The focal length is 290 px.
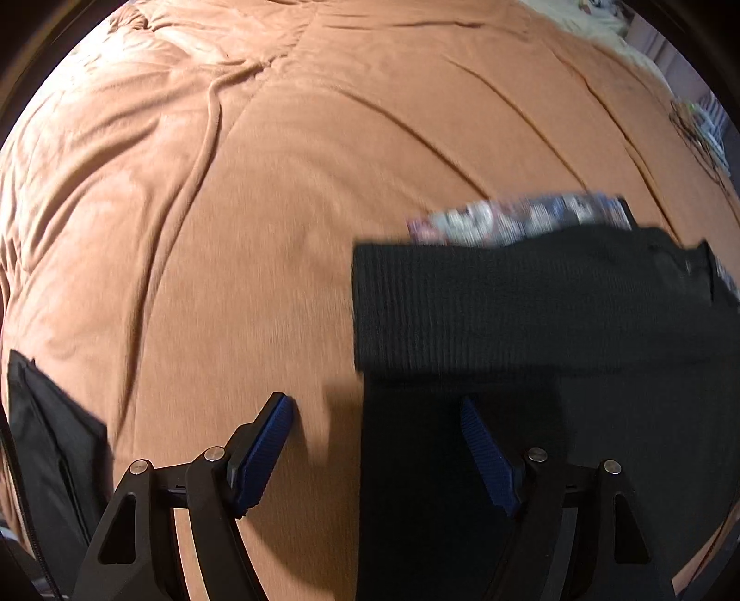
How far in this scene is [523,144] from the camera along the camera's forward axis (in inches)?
6.20

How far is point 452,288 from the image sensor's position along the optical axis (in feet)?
0.359

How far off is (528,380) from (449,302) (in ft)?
0.167

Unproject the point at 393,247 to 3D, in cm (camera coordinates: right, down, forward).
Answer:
(0.9, -3.0, 11.4)

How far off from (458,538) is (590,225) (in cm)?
17.9

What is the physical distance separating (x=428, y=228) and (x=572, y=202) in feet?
0.308

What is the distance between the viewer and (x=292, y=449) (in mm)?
107

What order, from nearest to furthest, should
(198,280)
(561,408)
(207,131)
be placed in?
(561,408) → (198,280) → (207,131)

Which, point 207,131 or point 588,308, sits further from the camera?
point 207,131

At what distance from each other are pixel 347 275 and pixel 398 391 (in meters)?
0.055

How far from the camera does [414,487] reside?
0.334 feet

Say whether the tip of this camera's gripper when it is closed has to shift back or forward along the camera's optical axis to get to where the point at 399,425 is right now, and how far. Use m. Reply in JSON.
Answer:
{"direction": "back", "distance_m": 0.022}

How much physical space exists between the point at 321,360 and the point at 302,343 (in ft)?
0.036

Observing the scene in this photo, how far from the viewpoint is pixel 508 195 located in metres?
0.143

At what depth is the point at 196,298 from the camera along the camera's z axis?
12.5 centimetres

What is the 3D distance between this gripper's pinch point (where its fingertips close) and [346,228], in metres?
0.081

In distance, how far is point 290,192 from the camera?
0.142 meters

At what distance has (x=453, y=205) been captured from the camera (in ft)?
0.459

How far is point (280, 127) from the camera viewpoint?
0.161 meters

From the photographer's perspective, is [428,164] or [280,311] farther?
[428,164]

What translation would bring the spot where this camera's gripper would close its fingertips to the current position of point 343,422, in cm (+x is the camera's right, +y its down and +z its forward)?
(-1.2, 0.7, -2.1)

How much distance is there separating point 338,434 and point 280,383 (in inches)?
1.28

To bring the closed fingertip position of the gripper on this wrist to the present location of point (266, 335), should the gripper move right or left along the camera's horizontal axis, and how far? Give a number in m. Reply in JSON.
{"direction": "left", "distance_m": 0.047}

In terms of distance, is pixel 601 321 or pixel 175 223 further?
pixel 175 223

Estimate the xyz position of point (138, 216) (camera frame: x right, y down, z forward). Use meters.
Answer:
(-0.169, -0.074, 0.143)

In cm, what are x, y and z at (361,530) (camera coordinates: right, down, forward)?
(-0.5, 9.0, 9.7)

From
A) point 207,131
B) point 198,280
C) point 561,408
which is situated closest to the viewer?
point 561,408
